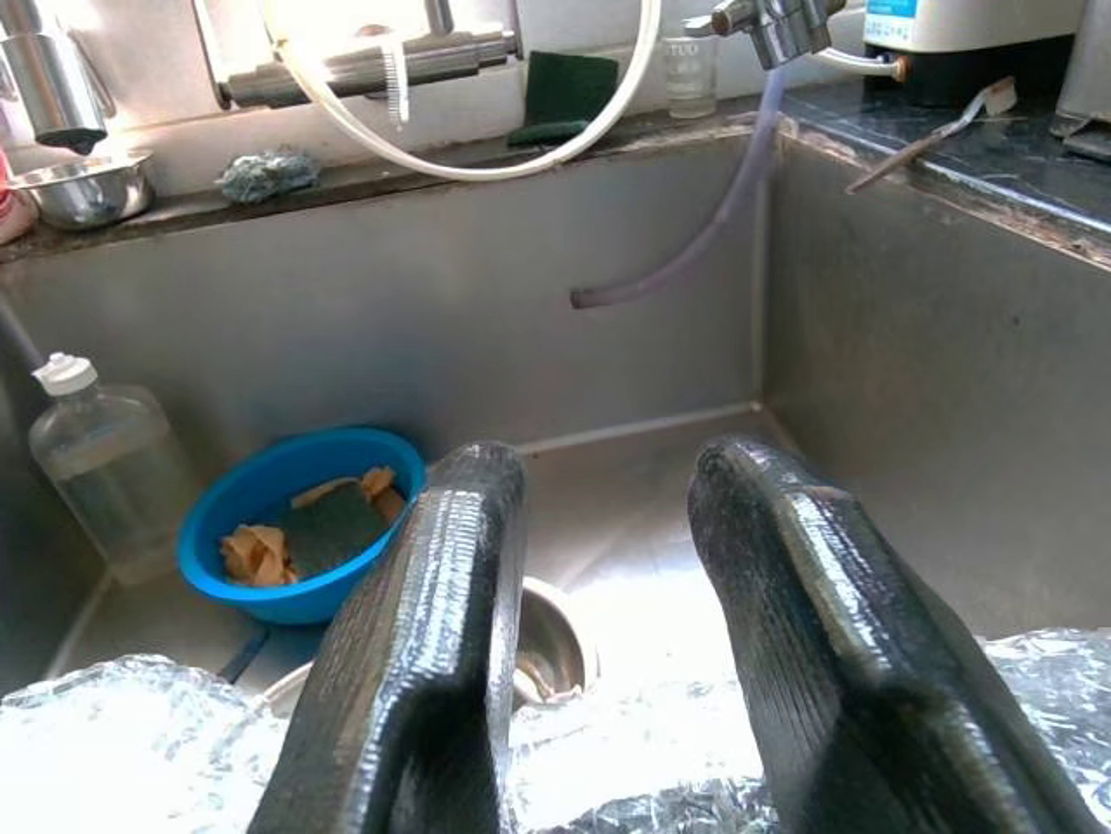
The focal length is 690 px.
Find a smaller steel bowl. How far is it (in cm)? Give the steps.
Pixel: (94, 191)
Edges: (77, 162), (90, 229)
Span in pixels = √((90 - 77)² + (229 - 162)²) = 68 px
Physical span ≈ 4.3 cm
Distance from the camera = focal length × physical span / span in pixels = 690 × 4.3 / 68 = 43.6 cm
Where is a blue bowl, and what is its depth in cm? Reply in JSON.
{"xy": [256, 490], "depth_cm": 48.6}
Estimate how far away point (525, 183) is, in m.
0.449
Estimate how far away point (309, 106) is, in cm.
44.3
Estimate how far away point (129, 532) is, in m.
0.467
